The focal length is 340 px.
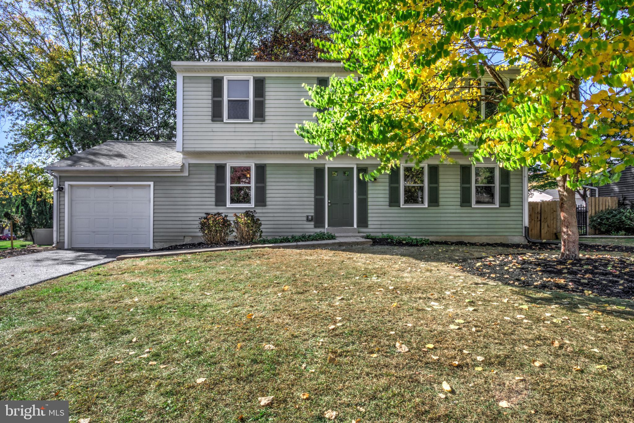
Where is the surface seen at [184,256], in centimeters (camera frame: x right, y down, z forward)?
(-313, 105, 800)

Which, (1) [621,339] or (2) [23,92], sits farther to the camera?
(2) [23,92]

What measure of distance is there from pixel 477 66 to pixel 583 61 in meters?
2.80

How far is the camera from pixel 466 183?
1176cm

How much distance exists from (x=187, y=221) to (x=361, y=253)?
20.5 ft

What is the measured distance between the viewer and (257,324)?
3.55 meters

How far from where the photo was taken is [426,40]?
503 centimetres

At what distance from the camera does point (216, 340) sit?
3180mm

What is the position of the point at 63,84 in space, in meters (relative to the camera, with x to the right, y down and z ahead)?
(-13.16, -6.62, 17.64)

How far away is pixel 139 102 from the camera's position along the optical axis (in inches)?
698

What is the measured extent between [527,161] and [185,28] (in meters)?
19.6

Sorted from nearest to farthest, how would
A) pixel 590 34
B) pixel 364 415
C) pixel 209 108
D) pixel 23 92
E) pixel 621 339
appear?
pixel 364 415 → pixel 621 339 → pixel 590 34 → pixel 209 108 → pixel 23 92

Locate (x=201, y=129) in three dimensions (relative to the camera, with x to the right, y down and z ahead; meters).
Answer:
(-3.77, -2.65, 11.02)

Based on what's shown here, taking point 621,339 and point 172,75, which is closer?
point 621,339

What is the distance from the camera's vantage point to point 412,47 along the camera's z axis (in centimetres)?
504

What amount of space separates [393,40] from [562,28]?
77.2 inches

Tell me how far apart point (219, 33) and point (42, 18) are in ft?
29.0

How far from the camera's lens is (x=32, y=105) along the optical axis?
17.6 m

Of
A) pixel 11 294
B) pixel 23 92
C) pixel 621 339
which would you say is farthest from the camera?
pixel 23 92

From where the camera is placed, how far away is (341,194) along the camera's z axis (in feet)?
37.8

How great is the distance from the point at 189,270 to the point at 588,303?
612cm

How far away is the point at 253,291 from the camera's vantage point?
4.75 metres

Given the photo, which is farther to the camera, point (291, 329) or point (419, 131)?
point (419, 131)
